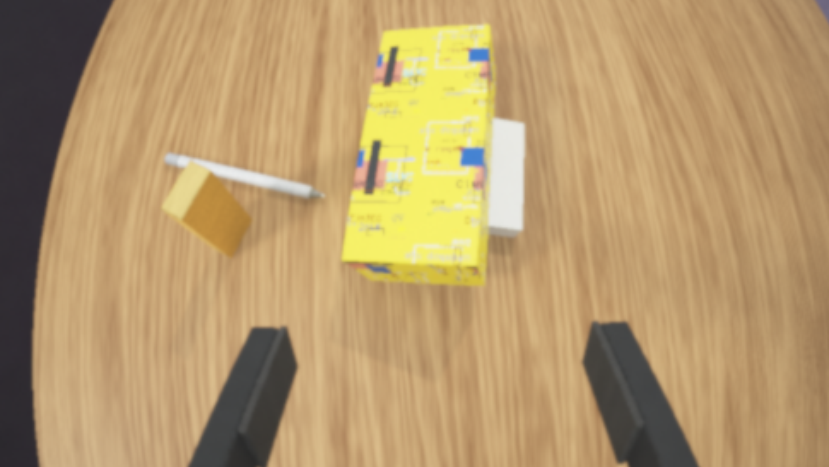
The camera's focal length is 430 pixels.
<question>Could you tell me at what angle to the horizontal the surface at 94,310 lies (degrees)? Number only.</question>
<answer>0</answer>
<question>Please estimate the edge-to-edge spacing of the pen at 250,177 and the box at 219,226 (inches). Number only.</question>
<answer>0.8</answer>
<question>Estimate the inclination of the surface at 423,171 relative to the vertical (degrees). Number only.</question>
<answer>73</answer>
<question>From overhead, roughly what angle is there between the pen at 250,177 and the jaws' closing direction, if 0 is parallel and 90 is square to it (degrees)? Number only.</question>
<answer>14</answer>
